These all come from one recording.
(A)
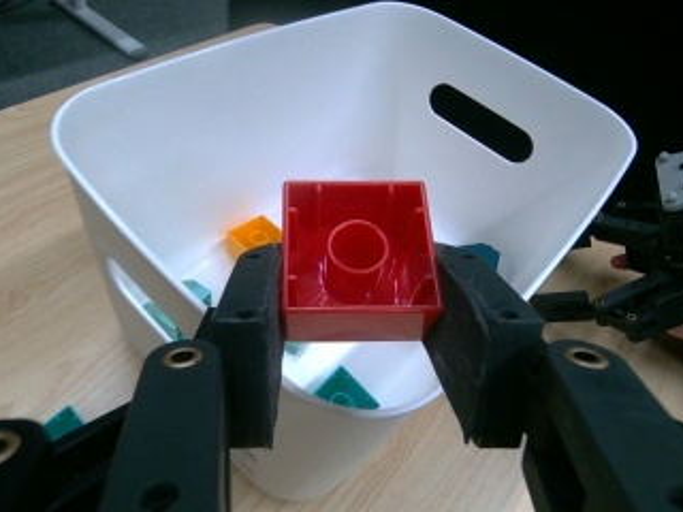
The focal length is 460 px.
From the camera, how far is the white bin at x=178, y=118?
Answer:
0.228 m.
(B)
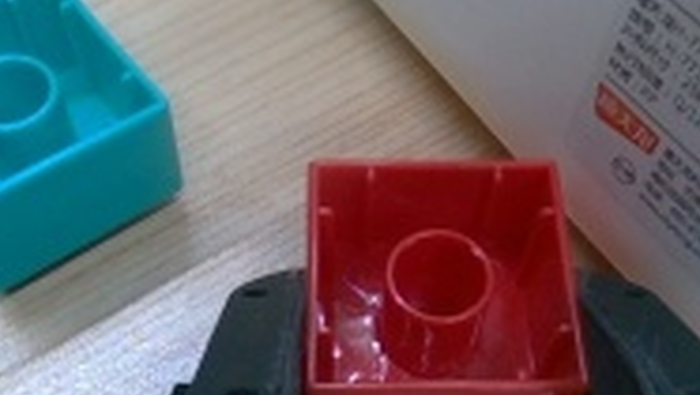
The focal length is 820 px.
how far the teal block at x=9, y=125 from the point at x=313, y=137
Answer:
0.048 m.
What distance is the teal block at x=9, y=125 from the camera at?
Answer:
0.105 m.
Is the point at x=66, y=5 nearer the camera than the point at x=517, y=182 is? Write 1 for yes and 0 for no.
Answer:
0
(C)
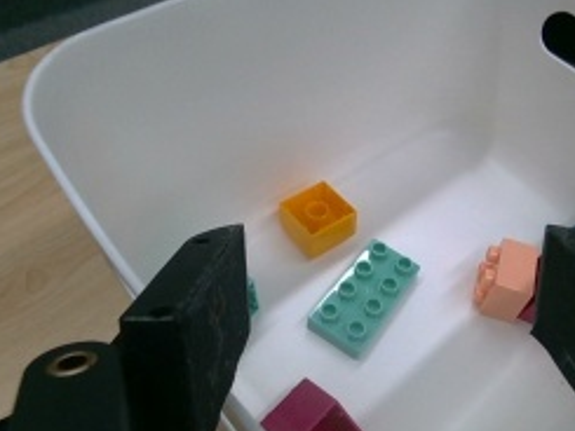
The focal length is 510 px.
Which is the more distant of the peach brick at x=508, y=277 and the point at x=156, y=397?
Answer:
The peach brick at x=508, y=277.
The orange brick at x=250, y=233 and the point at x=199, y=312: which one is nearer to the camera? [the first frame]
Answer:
The point at x=199, y=312.
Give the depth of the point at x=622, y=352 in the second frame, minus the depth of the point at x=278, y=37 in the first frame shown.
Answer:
-0.176 m.
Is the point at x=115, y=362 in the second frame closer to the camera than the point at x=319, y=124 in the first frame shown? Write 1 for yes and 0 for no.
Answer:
1
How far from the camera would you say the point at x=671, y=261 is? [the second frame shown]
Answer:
0.099 m.
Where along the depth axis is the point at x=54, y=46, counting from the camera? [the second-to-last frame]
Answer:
0.123 m.
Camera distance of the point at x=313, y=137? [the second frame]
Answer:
0.136 m.
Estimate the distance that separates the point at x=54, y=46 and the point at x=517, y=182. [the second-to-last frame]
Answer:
0.073 m.
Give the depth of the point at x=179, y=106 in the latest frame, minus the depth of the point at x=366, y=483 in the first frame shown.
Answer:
-0.047 m.
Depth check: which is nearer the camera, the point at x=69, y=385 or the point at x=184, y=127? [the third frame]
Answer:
The point at x=69, y=385.
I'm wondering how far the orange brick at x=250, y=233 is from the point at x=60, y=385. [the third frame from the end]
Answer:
0.145 m.
